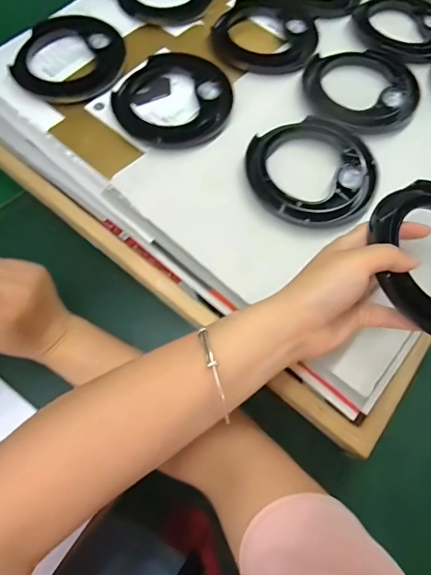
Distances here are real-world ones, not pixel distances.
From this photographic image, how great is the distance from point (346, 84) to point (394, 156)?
0.105 metres

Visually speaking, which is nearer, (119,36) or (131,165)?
(131,165)

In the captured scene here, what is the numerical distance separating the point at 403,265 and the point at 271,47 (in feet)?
1.127

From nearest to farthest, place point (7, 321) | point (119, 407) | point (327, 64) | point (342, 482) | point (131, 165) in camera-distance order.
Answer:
point (119, 407), point (7, 321), point (131, 165), point (327, 64), point (342, 482)

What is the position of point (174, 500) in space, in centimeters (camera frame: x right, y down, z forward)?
(-5.5, 28.4, 58.4)

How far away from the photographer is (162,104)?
44.5 cm

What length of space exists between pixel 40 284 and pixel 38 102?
0.750 ft

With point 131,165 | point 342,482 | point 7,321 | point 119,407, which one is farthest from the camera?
point 342,482

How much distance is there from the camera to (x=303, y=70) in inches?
18.04

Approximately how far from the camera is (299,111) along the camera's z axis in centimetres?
43.5

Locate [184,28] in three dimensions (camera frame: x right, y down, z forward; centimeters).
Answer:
(-4.1, -33.4, 49.4)

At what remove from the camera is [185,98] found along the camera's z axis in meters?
0.447

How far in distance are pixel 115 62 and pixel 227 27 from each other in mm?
149

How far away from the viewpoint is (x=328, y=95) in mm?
444

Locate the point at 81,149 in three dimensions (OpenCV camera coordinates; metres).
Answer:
(-0.143, -0.149, 0.425)

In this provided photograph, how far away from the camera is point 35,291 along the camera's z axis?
1.142 feet

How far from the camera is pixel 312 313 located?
0.276m

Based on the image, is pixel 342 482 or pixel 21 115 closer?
pixel 21 115

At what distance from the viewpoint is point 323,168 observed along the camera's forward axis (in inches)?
16.22

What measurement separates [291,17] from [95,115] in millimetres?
283

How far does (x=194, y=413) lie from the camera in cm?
26.2

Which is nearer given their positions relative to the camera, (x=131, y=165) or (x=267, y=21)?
(x=131, y=165)

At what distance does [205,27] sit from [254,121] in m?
0.175
